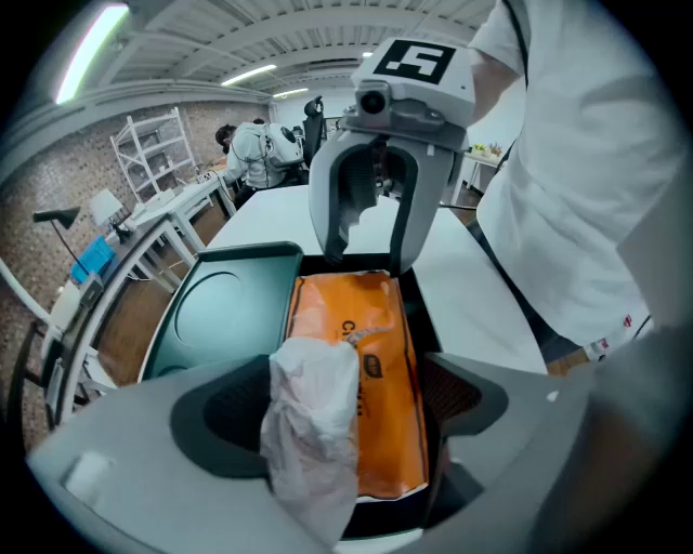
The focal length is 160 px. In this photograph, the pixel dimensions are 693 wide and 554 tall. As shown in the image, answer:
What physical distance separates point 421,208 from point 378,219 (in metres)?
0.296

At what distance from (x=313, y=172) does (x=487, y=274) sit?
0.301 meters

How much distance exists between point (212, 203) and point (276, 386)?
391.7 cm

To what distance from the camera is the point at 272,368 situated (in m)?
0.084

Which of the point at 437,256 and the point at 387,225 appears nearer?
the point at 437,256

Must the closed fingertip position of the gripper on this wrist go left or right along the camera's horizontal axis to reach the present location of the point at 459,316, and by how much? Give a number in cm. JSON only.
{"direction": "right", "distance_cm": 14.1}

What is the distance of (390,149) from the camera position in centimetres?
9.5

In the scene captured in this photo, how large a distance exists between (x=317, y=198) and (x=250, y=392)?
124 millimetres

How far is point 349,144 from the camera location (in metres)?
0.103

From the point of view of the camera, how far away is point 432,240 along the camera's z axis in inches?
11.24

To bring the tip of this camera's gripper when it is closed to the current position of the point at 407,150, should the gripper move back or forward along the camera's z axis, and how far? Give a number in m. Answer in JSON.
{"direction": "back", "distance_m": 0.022}

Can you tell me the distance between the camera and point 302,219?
37.5 cm

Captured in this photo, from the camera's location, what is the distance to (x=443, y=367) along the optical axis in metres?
0.067

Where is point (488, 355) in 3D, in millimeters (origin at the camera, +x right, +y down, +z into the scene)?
(173, 97, 148)

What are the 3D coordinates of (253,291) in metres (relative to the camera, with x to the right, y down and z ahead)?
(-0.088, 0.015, 0.144)

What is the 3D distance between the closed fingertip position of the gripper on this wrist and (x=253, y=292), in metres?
0.108

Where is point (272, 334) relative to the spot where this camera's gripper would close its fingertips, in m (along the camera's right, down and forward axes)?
(-0.066, -0.006, 0.009)

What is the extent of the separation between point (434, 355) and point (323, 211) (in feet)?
0.374

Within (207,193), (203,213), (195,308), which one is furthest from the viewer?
(203,213)

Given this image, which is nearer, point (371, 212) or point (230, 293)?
point (230, 293)

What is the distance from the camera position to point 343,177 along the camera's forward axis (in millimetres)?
122

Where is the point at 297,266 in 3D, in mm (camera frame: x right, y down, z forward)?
(-50, -9, 162)

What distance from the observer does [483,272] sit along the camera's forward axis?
231mm

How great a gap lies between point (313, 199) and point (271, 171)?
1540 mm

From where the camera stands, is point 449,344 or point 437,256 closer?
point 449,344

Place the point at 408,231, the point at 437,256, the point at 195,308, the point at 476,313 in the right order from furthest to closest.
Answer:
the point at 437,256, the point at 476,313, the point at 195,308, the point at 408,231

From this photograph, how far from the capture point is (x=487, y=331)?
16.7 centimetres
